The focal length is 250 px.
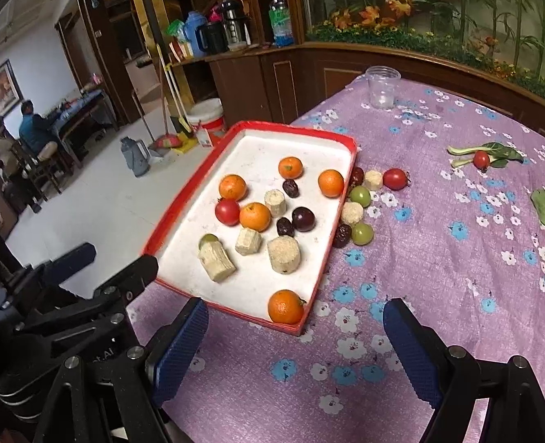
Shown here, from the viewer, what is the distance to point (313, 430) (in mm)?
157

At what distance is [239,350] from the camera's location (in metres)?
0.218

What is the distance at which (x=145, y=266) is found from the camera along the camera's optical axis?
0.142 metres

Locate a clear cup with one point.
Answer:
[383,87]

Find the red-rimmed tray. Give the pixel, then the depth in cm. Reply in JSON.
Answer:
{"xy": [184, 206], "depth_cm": 33.1}

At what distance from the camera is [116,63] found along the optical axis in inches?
95.40

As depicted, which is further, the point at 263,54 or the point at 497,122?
the point at 263,54

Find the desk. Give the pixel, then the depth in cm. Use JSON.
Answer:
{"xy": [431, 278], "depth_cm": 22.6}

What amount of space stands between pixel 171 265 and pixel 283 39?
1.431 meters

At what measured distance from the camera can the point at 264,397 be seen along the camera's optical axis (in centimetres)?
18.4

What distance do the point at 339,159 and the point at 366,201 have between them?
0.100 meters

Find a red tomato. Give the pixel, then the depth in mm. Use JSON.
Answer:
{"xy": [228, 212], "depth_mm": 298}

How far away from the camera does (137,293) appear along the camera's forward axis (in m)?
0.128

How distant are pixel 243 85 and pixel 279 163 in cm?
135.0

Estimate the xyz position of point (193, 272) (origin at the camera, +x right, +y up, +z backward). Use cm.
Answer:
(-9.2, -5.8, -27.8)

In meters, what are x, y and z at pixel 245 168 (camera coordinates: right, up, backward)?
(-0.043, 0.082, -0.379)

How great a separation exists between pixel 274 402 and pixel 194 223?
23.6cm

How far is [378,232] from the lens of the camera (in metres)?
0.274

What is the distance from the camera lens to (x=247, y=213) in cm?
28.6

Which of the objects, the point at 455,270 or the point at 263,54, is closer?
the point at 455,270

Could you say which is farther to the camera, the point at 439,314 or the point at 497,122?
the point at 497,122
